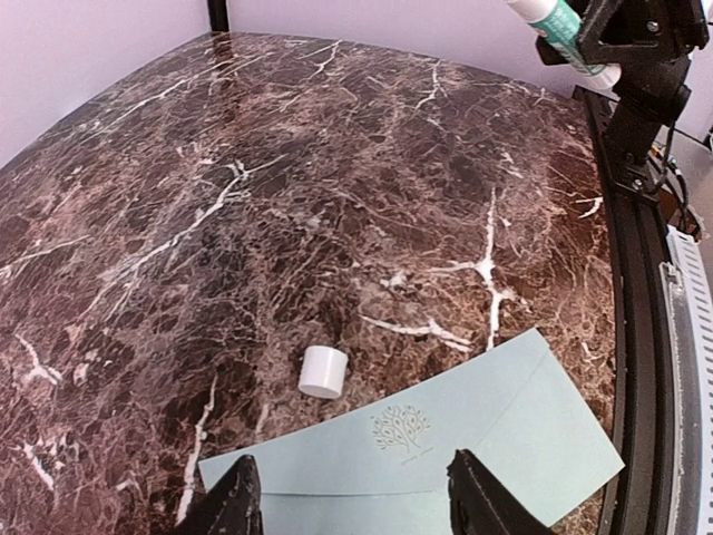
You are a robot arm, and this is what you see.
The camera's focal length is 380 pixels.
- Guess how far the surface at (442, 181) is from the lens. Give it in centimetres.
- 33 centimetres.
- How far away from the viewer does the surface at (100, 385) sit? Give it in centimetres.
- 20 centimetres.
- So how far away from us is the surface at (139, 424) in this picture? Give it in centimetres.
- 19 centimetres.
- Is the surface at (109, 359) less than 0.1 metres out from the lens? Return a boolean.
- False
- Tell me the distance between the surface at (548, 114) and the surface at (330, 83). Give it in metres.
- 0.29 metres.
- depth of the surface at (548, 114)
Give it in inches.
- 17 inches.
